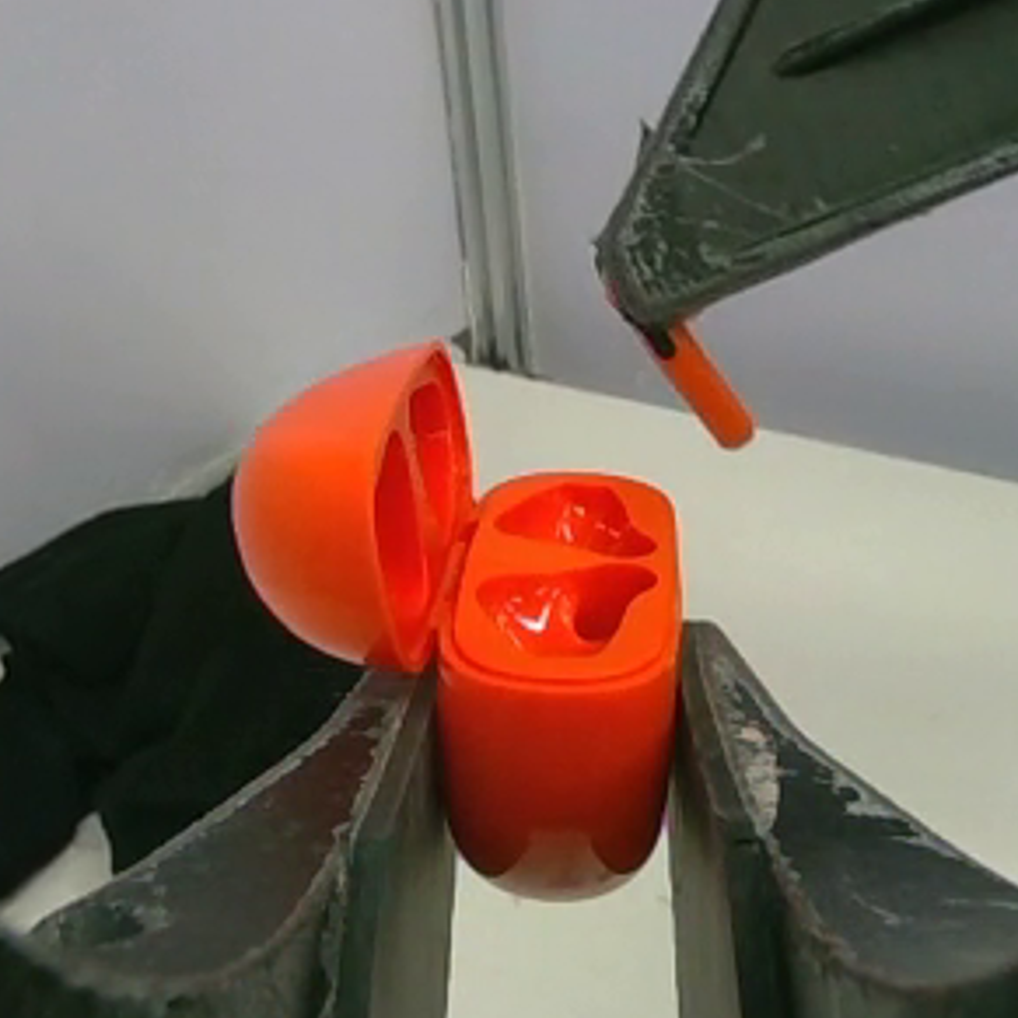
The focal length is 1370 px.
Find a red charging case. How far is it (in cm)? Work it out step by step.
Pixel: (536, 589)
Opposite edges: (332, 378), (663, 803)
Size in the image = √((663 − 332)² + (803 − 378)²) = 539 px
Actual size ≈ 4.7 cm
Distance = focal length × actual size ÷ size in the image = 1370 × 4.7 ÷ 539 = 11.9 cm
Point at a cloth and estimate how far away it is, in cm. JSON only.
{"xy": [155, 687], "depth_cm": 54.2}
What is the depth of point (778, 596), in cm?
67.8
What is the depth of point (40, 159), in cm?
67.0
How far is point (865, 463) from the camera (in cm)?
78.9
